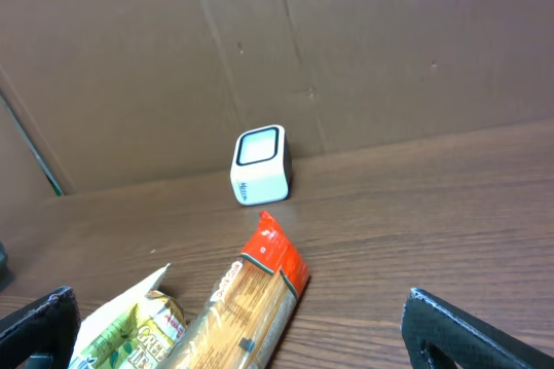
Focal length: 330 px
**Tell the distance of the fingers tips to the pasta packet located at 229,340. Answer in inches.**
7.7 inches

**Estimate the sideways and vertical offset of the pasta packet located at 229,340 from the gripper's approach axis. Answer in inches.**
0.3 inches to the left and 6.1 inches down

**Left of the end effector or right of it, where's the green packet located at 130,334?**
Left

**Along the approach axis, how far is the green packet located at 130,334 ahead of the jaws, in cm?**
15.3 centimetres

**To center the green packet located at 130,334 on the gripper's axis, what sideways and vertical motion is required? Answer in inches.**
4.1 inches to the left and 7.4 inches down

